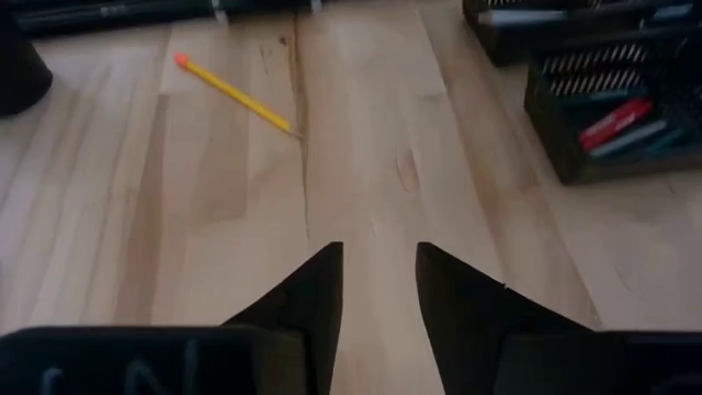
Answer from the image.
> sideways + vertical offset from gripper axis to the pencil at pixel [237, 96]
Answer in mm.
122 millimetres to the left, 34 millimetres up
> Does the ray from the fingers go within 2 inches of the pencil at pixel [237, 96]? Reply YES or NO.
NO
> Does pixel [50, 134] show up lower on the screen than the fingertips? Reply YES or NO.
NO
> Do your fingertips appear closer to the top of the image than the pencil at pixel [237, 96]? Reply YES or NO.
NO
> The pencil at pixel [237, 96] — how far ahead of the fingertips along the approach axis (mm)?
257 millimetres
